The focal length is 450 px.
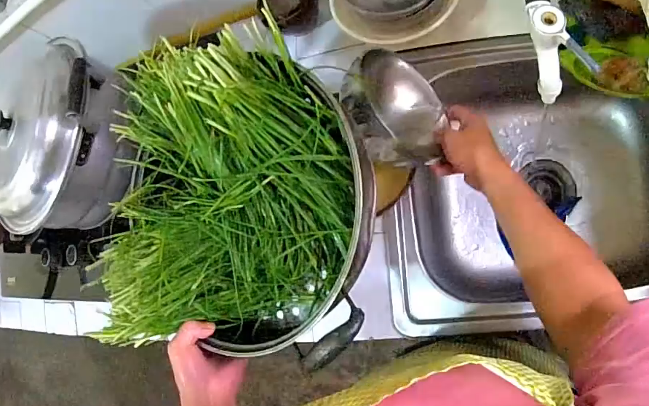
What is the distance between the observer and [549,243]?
1.234 ft

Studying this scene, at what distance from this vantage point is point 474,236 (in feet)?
2.378

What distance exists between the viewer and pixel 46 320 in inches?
38.21

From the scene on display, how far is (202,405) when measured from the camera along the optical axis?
412 mm

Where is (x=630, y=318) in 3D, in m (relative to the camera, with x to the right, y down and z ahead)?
(0.210, 0.080, 0.249)

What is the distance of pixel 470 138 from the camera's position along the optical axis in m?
0.471

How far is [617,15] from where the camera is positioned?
0.507 meters

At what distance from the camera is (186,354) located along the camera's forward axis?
42.7 cm

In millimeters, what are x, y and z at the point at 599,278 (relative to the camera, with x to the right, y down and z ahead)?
(242, 66, 340)

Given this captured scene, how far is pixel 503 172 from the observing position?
1.443 feet

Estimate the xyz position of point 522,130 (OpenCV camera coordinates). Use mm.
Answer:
(342, -132, 723)

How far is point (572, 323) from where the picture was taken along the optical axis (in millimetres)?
338
